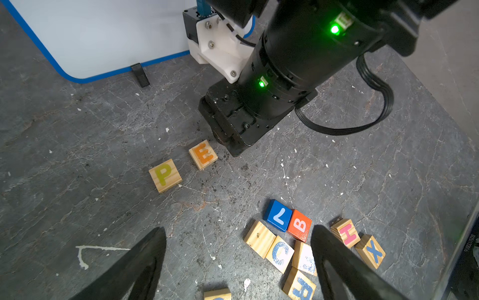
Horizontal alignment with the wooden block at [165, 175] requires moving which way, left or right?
The wooden block at [165, 175]? left.
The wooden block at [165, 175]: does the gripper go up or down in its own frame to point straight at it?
Move down.
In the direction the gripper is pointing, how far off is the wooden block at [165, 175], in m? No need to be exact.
Approx. 0.11 m.
